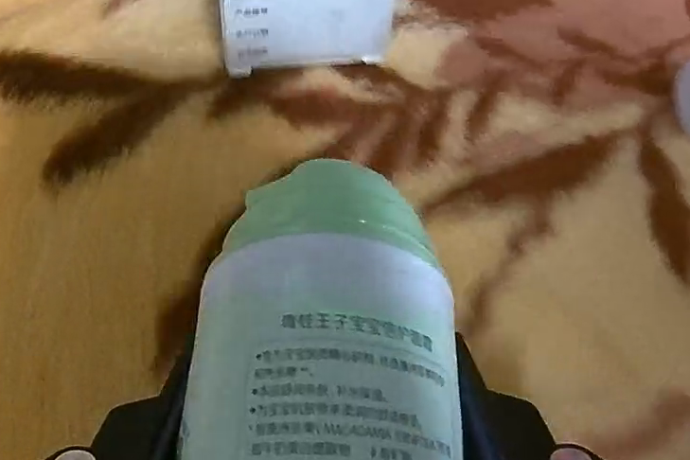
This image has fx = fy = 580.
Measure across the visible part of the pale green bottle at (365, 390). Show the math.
Physical span ~ 4.3 cm
Edges: (188, 378), (461, 398)
Span in the image = sqrt((461 - 188)**2 + (398 - 378)**2) = 274 px
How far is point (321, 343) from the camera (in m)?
0.083
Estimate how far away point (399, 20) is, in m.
0.198
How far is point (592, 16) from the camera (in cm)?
21.5
